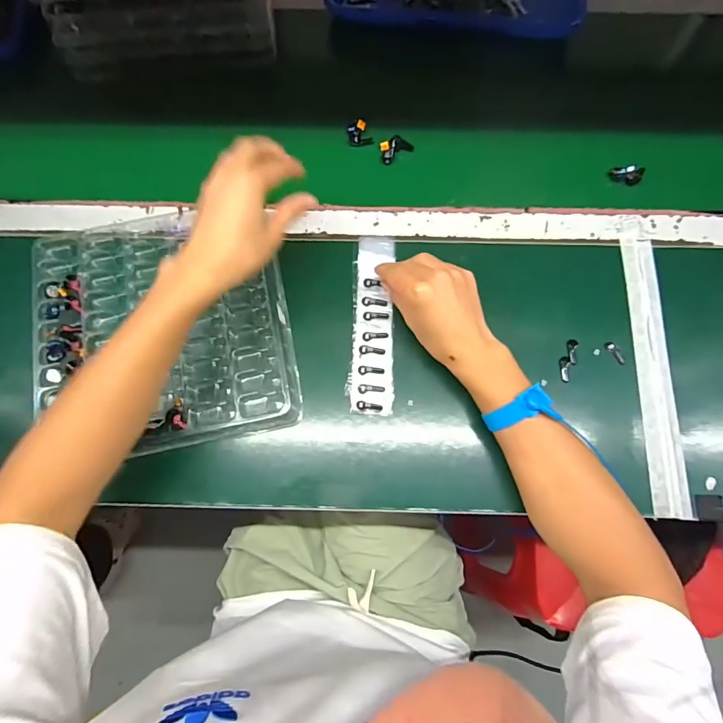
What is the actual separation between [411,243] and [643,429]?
31.7 cm

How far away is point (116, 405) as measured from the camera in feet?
1.150

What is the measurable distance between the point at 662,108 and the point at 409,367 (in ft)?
3.894

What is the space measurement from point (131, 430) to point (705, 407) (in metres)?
0.557

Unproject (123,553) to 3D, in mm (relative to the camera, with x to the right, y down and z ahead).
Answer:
(-587, 476, 1085)

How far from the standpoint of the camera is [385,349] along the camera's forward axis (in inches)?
18.32

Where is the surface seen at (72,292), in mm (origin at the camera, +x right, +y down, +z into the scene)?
(-305, -72, 471)

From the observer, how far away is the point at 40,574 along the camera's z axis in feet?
0.924

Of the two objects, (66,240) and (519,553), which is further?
(519,553)

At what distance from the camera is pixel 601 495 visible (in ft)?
1.193

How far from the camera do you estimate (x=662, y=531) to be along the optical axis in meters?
0.591

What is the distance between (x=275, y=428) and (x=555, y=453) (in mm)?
269

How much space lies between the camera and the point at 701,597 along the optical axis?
2.049 ft

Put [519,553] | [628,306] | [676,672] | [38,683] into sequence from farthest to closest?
[519,553], [628,306], [676,672], [38,683]

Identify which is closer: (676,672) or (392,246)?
(676,672)

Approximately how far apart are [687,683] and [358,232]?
48.3 centimetres

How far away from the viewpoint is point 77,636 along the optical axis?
0.295 metres

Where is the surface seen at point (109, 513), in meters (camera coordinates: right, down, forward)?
(-0.615, 0.371, 1.074)

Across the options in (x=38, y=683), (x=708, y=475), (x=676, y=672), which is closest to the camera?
(x=38, y=683)

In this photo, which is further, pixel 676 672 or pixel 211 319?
pixel 211 319

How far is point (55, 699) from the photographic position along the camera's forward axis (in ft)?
0.836

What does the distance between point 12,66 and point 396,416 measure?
68.4 centimetres

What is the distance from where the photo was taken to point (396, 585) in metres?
0.523
